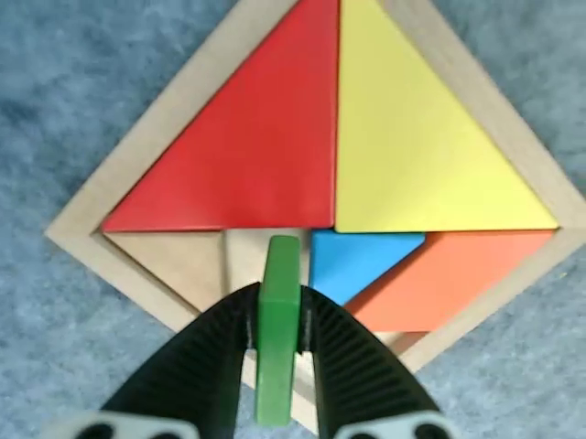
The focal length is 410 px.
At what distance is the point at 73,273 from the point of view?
13.6cm

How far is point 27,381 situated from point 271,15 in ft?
0.497

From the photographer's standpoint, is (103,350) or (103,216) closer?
(103,216)

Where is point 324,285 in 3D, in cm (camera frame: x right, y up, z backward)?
(0.7, -2.1, -13.2)

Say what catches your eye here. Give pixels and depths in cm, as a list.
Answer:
- square wooden tray (77,234): 12.4 cm

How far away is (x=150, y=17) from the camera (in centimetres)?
11.1

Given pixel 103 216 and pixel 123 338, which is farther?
pixel 123 338

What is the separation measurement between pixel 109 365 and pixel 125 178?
0.074 meters

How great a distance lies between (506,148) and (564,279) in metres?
0.057

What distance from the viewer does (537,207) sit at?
12.4 cm

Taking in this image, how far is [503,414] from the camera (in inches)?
6.37

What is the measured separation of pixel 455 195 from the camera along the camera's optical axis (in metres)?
0.121

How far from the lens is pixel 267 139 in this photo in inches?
4.50

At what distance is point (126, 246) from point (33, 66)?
56mm

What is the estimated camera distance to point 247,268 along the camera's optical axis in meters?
0.136

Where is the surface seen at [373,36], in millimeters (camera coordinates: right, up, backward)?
(18, 47, -106)

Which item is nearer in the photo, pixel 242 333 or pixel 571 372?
pixel 242 333

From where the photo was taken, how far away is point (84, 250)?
0.126 meters
